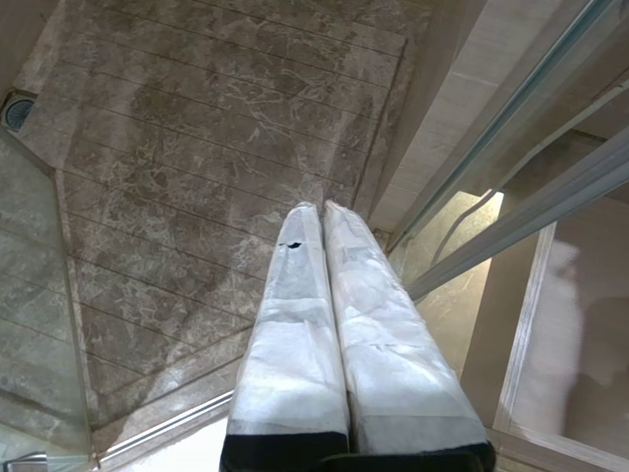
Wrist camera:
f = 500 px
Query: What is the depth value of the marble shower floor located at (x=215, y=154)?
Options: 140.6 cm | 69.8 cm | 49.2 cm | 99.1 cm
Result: 99.1 cm
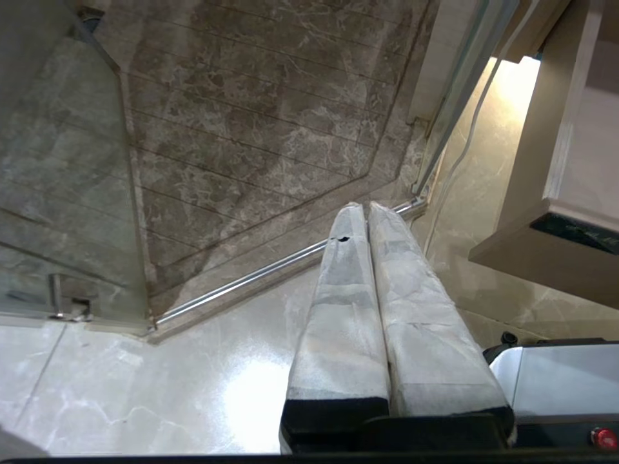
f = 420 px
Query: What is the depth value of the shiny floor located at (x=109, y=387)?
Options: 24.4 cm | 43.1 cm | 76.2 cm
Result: 76.2 cm
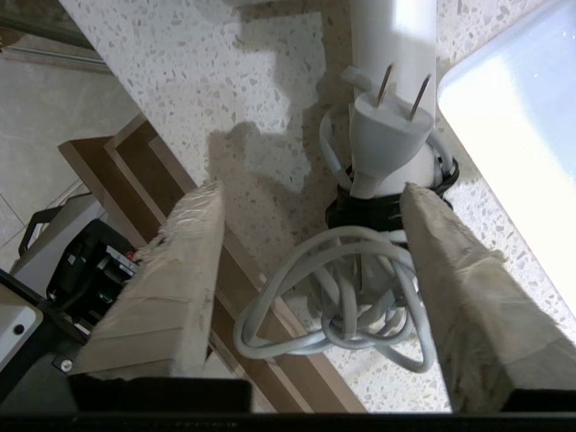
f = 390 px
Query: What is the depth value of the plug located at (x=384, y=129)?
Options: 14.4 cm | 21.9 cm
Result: 14.4 cm
